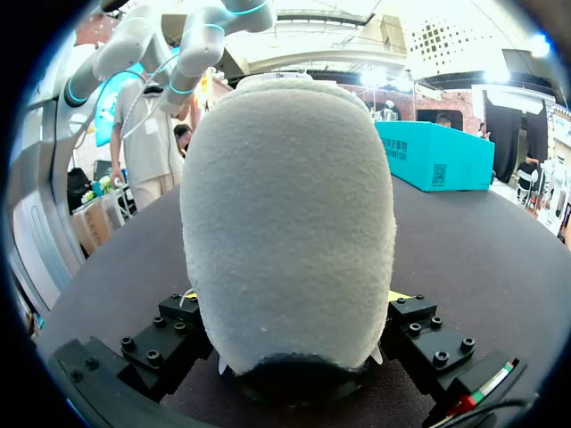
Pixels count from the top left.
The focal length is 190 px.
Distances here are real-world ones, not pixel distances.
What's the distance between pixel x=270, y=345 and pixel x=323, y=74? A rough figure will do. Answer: 6.6 m
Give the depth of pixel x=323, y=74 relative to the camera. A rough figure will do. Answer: 4.7 m
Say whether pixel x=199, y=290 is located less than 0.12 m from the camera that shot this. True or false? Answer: true
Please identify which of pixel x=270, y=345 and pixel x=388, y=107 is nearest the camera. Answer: pixel x=270, y=345
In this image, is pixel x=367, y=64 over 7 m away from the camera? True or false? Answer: false
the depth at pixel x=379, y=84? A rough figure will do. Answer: 4.3 m
